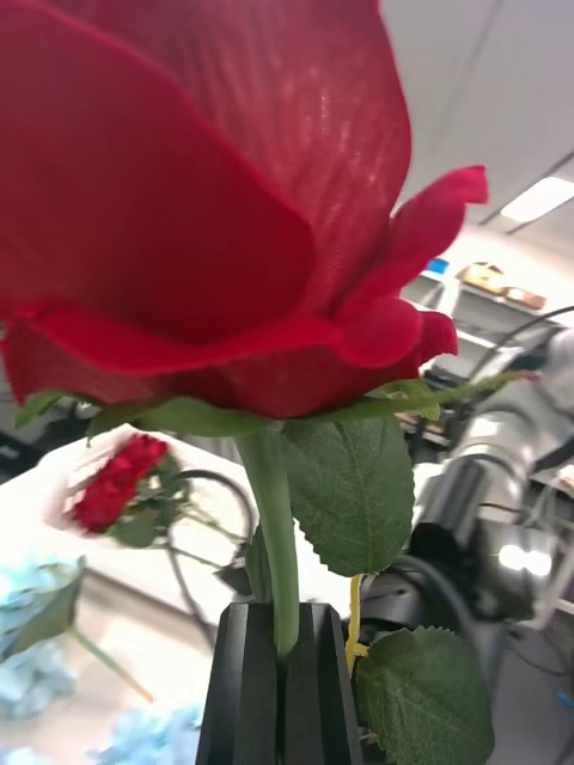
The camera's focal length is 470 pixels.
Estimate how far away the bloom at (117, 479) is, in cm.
70.5
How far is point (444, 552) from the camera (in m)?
0.29
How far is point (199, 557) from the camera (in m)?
0.69
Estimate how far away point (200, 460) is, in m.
0.81
